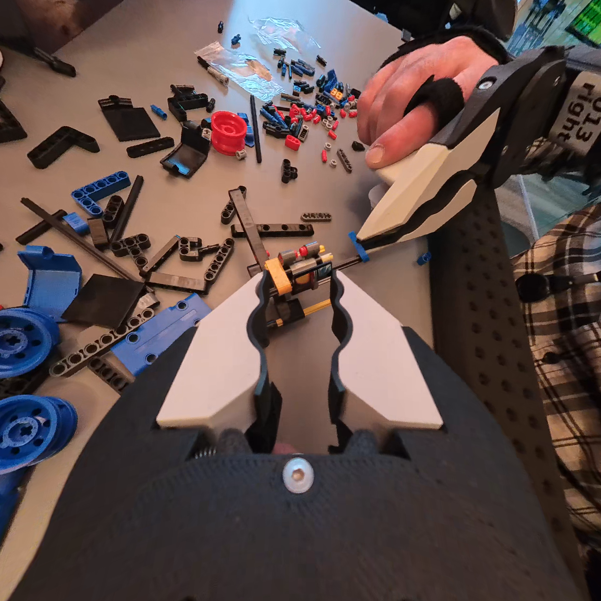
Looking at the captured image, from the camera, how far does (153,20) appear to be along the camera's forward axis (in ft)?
0.892

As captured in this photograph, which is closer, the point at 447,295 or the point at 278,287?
the point at 278,287

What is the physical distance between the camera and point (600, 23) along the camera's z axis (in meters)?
2.906

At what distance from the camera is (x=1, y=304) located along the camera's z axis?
140 mm

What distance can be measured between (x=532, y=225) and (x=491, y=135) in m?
2.609

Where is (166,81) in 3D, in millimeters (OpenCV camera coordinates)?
(-130, -212, 244)

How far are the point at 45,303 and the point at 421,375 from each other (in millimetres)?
196

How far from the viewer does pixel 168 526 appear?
4.3cm

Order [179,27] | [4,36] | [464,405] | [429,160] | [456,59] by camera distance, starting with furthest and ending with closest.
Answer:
[179,27], [4,36], [456,59], [429,160], [464,405]

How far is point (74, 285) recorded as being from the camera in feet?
0.495

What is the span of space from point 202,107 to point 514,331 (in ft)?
1.199

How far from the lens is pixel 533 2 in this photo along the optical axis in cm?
286.4

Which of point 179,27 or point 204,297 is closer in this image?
point 204,297

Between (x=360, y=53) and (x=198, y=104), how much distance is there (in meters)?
0.322

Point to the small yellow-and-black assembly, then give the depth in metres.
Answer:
(300, 271), 0.145 metres

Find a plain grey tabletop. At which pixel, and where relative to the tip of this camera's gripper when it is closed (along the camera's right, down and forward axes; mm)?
(182, 39), offset (-129, -270, 124)

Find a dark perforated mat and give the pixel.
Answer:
(481, 325)

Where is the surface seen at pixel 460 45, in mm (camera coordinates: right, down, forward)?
(104, -166, 164)

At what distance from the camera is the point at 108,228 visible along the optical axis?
0.568ft

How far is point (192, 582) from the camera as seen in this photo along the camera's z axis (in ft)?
0.123

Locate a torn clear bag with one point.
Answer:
[247, 69]
